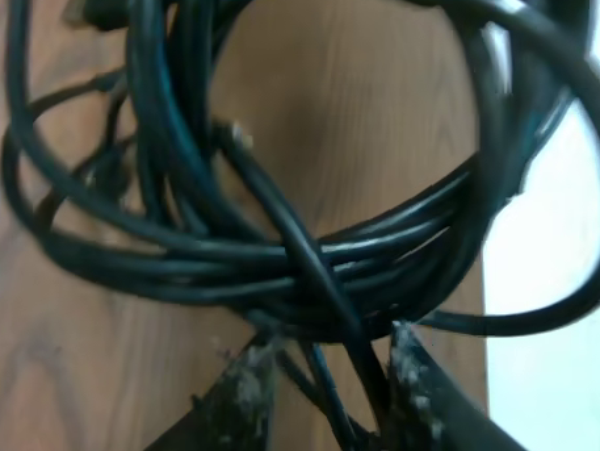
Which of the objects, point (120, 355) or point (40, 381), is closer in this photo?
point (40, 381)

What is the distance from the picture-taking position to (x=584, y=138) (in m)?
0.556

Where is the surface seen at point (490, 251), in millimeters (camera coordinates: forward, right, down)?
(634, 291, 40)

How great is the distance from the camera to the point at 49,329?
0.274 m

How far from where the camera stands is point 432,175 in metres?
0.573

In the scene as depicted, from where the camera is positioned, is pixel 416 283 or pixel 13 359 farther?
pixel 13 359

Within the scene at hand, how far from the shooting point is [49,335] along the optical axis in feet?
0.897

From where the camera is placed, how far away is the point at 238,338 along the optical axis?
35.8 centimetres

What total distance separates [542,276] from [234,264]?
59.8cm

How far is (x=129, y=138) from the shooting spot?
316mm

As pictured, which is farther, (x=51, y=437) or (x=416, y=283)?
(x=51, y=437)

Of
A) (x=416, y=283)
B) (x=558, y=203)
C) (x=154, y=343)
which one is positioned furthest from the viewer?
(x=558, y=203)

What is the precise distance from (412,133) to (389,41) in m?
0.122

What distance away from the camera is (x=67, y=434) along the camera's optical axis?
10.77 inches

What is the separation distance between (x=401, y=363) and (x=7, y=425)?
0.277 meters

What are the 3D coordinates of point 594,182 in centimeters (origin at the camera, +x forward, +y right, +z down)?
(54.1, 39.1, -5.7)

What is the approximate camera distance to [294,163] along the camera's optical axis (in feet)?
1.371

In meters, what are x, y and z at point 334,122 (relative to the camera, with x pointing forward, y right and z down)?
(0.460, 0.038, -0.111)

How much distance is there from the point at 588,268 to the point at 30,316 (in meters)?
0.603

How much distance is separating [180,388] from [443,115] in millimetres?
500

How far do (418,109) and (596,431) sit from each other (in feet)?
1.527

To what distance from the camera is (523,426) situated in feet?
1.864

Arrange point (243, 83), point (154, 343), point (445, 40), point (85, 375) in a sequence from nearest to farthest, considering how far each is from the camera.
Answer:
point (85, 375) < point (154, 343) < point (243, 83) < point (445, 40)
